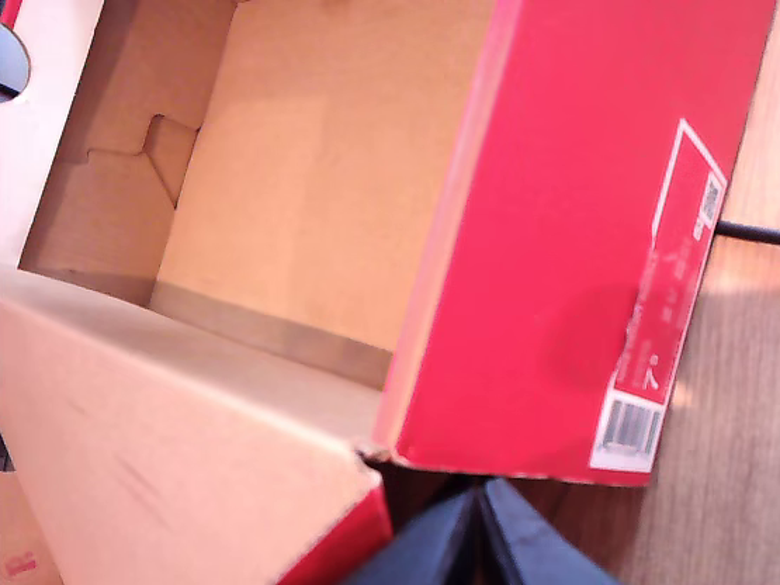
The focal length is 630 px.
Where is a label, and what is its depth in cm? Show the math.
Location: (668, 303)
Edge pixels: (618, 470), (704, 147)
Apparent size = √((704 - 618)² + (470 - 147)²) = 334 px
Actual size ≈ 8.8 cm
Depth = focal length · actual size / apparent size = 630 · 8.8 / 334 = 16.6 cm
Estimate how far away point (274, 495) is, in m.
0.124
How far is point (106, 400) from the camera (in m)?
0.182
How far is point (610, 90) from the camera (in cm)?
12.5
